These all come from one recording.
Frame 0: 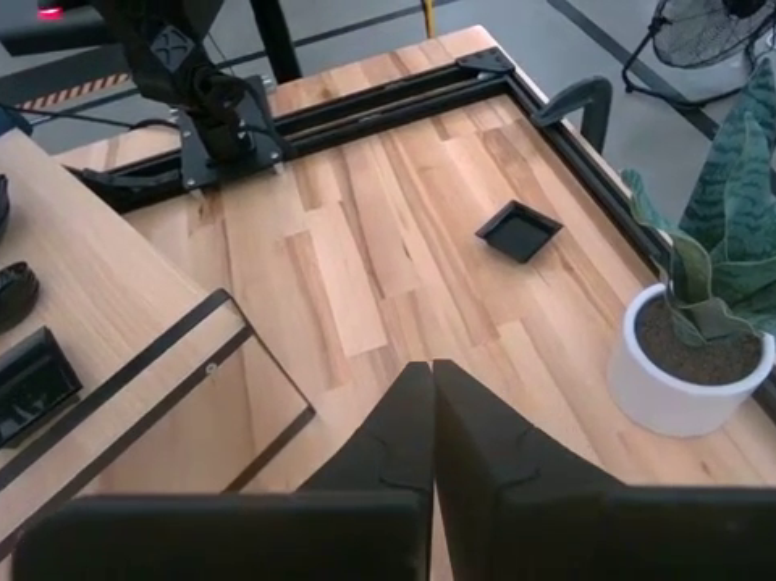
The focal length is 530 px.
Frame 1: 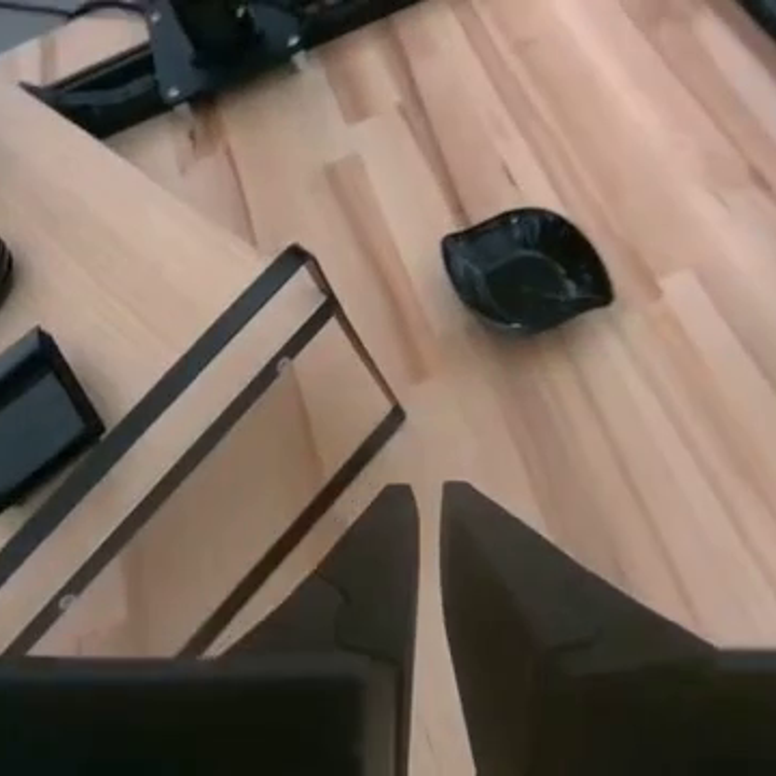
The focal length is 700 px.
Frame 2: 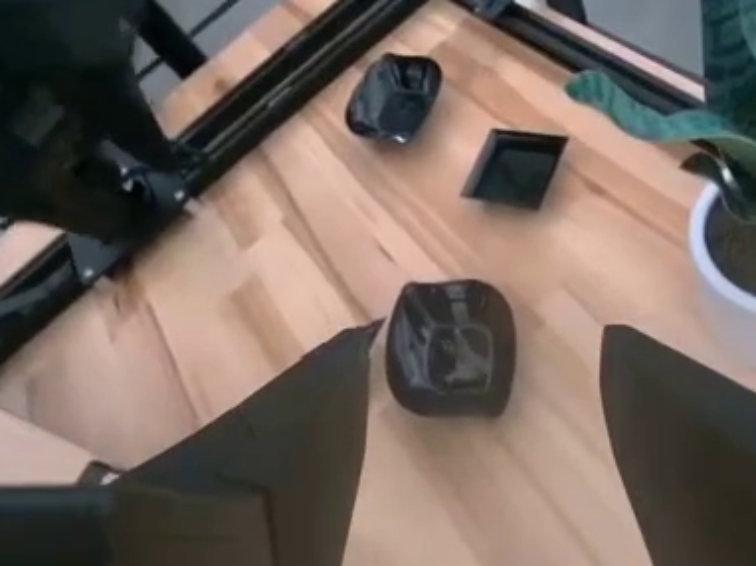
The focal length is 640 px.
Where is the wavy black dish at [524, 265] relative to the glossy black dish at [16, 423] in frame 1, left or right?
Right.

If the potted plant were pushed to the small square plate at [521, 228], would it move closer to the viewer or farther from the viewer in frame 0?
Farther.

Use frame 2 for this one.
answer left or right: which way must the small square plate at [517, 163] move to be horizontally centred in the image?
Left.

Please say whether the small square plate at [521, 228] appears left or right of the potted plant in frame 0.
Left.

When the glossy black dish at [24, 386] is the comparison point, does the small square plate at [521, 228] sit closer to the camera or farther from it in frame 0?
Farther.

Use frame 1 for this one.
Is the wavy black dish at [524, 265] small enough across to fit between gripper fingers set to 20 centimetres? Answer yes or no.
Yes.

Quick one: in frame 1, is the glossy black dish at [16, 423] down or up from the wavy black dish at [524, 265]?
Down.

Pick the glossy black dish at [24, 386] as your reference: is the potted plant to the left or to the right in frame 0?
Right.

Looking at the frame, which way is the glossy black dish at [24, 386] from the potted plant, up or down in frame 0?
Down.

